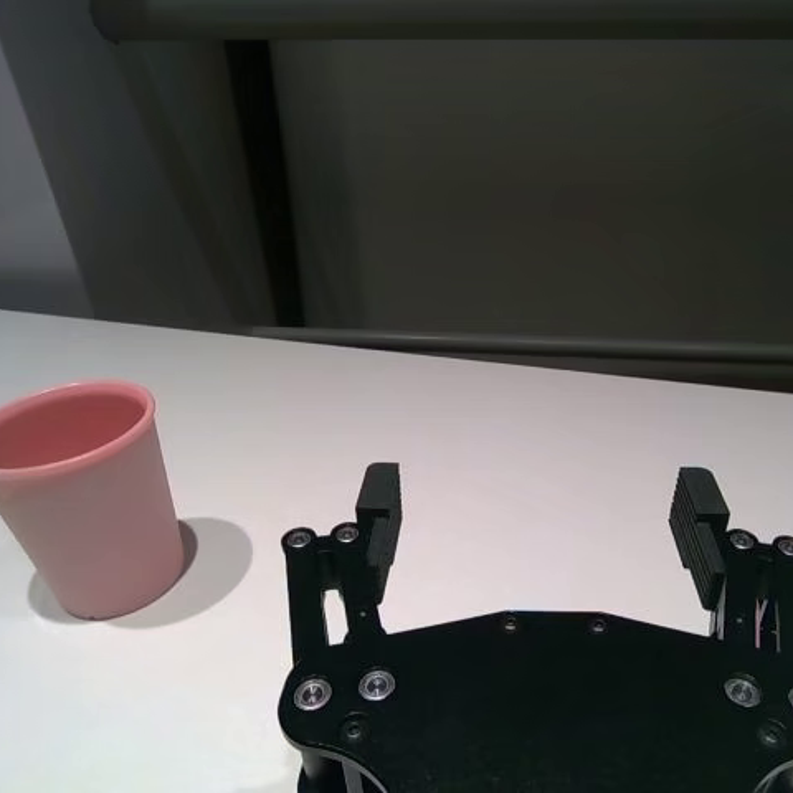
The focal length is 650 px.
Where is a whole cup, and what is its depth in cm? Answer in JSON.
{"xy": [76, 498], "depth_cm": 23.7}
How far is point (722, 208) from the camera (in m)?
0.850
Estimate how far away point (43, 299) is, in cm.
62.3
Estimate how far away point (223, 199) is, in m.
0.858
